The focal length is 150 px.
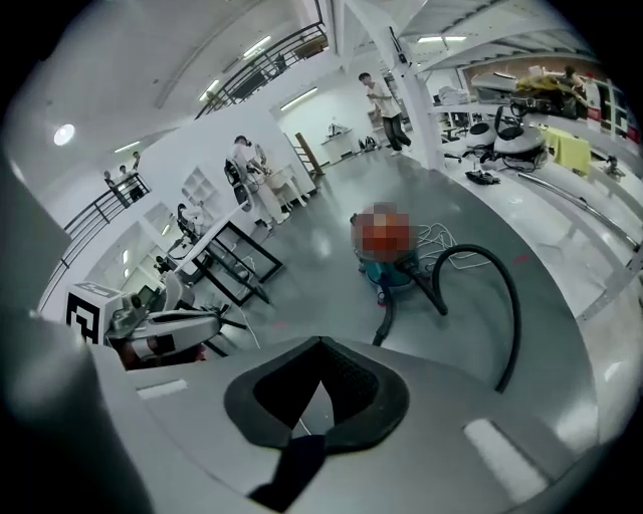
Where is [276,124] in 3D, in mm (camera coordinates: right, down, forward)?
(-776, -2347, 2044)

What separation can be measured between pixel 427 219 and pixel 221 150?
11.192 feet

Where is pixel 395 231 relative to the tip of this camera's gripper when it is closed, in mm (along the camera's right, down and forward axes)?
(309, -175, 477)

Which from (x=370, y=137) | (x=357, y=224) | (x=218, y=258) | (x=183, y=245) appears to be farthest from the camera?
(x=370, y=137)

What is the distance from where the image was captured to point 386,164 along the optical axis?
2.226 metres

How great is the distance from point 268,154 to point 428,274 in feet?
9.731

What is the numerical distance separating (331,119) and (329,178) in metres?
2.121

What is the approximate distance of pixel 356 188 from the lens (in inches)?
82.72

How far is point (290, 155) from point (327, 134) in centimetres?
228.8

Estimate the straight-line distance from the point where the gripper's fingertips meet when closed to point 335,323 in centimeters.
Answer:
87.6

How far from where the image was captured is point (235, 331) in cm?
129.3

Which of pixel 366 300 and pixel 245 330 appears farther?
pixel 245 330

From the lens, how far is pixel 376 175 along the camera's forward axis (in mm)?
2099

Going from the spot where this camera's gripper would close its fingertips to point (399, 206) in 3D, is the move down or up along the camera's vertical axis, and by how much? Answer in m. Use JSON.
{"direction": "up", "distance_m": 0.580}

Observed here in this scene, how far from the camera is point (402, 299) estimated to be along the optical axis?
79.8 cm

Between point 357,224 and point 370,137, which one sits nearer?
point 357,224

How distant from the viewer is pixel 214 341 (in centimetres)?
135.0

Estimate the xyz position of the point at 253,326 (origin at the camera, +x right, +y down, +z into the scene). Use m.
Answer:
(-0.605, 0.585, 1.224)

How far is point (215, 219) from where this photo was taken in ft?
10.110

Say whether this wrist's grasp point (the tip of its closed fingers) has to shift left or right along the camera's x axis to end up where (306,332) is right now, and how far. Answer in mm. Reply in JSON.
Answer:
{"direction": "left", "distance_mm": 93}

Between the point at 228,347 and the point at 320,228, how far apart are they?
63.54 inches

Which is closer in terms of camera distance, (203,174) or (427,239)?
(427,239)

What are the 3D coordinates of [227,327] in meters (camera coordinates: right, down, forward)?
(-1.007, 0.714, 1.396)

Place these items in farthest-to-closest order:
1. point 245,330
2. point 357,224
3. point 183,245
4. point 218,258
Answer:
point 183,245 > point 245,330 > point 218,258 > point 357,224

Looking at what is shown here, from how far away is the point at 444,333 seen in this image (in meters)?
0.566

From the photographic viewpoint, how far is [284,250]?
1.877 meters

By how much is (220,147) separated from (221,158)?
21.2 cm
